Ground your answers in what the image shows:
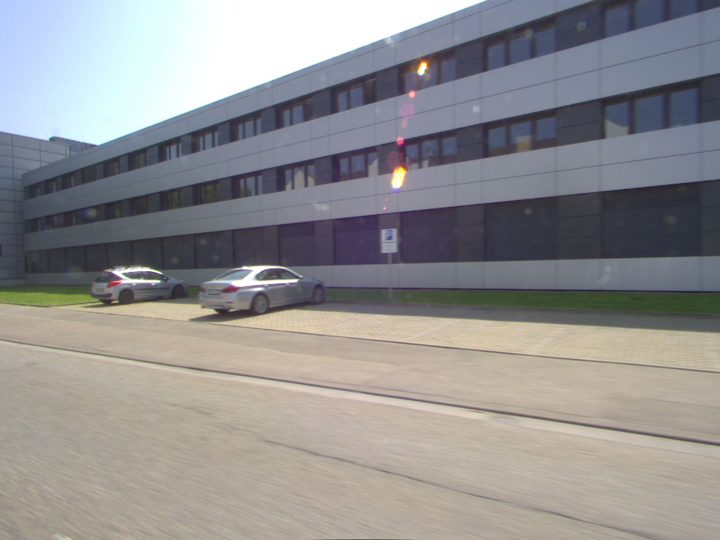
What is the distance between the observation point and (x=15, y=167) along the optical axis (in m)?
46.6

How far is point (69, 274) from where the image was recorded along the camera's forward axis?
4048 centimetres

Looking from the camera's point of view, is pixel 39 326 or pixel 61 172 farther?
pixel 61 172

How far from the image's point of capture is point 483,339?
8675 mm

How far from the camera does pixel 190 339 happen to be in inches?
402

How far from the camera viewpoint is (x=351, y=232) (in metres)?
22.1

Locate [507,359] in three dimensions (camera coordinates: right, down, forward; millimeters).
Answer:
(2402, 1404, 7141)

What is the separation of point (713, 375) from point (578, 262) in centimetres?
1050

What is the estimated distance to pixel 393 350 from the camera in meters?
8.24

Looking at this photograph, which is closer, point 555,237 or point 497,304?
point 497,304

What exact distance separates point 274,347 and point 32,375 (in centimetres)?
397

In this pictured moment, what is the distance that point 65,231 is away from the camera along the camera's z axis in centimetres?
4085

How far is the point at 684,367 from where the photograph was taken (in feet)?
20.4

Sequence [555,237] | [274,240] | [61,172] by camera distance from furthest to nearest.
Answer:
[61,172] > [274,240] > [555,237]

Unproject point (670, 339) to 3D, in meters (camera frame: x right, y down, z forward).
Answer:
(5.72, 1.23, 8.06)

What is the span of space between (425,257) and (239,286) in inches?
363

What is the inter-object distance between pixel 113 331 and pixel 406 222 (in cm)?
1270

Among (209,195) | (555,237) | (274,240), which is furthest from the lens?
(209,195)

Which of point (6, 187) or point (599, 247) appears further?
point (6, 187)

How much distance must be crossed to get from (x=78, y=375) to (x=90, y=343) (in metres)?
3.32

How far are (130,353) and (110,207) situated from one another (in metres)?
33.1

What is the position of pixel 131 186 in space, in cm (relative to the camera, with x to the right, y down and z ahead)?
(-1735, -612, 3385)

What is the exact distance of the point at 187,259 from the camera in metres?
30.0
